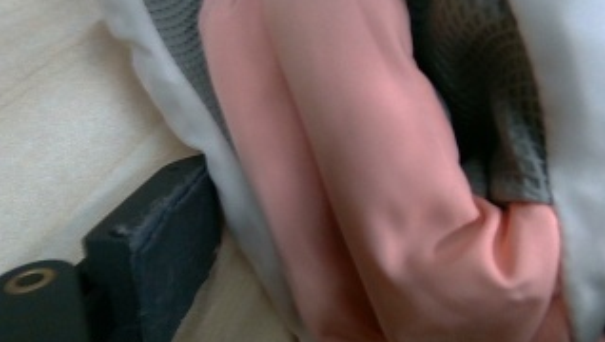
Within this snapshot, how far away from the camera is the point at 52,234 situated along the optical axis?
9.6cm

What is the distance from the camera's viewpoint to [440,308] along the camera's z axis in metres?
0.062

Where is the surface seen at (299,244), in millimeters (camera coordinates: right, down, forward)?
(0, 13, 75)

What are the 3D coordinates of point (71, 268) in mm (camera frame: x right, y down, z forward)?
(-35, 15, 67)

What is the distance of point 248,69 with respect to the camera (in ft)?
0.238

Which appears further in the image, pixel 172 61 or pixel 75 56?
pixel 75 56

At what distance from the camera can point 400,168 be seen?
0.059 metres

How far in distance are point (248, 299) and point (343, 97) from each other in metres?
0.052

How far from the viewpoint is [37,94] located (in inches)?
4.09

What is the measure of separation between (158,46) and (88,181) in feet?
0.134

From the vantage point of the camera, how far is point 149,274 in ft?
0.225

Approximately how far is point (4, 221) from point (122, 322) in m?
0.045

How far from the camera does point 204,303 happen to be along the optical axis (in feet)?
0.298

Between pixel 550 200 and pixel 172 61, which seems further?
pixel 172 61

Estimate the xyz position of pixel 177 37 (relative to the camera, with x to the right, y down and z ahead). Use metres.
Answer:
(-0.024, -0.026, 0.082)

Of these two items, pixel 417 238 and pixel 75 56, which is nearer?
pixel 417 238

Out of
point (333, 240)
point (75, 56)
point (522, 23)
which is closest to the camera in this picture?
point (522, 23)

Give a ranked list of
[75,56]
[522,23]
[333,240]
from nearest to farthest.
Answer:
[522,23], [333,240], [75,56]

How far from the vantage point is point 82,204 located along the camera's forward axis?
0.100m

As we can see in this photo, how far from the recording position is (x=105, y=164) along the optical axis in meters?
0.104

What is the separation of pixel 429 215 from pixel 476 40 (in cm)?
2.7

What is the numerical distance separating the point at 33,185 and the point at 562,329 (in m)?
0.109
